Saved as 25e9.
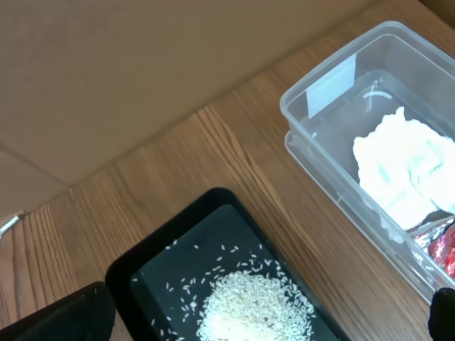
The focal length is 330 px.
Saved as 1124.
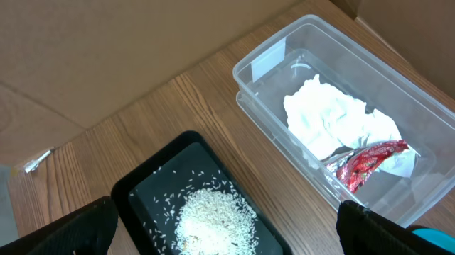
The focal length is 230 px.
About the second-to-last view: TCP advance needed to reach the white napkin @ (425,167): 31.1 centimetres
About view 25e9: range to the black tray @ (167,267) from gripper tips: 36.1 centimetres
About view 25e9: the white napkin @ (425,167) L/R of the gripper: Right
